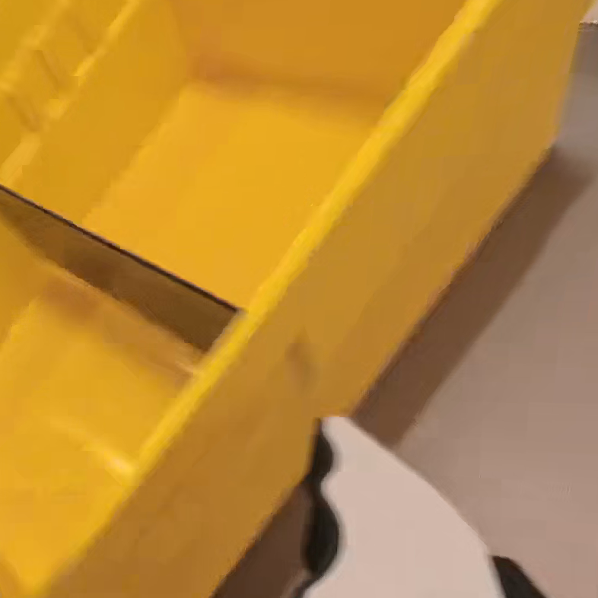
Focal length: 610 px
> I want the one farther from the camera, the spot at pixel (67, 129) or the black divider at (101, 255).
Probably the spot at pixel (67, 129).
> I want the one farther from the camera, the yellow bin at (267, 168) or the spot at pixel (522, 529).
Probably the yellow bin at (267, 168).
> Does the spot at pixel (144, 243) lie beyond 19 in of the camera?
No
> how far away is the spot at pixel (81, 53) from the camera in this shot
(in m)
Its depth is about 0.307 m.
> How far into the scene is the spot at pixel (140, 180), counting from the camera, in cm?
I'd say 33.2 cm.
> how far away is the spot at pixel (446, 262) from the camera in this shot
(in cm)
The camera is 23.2 cm from the spot at pixel (446, 262).
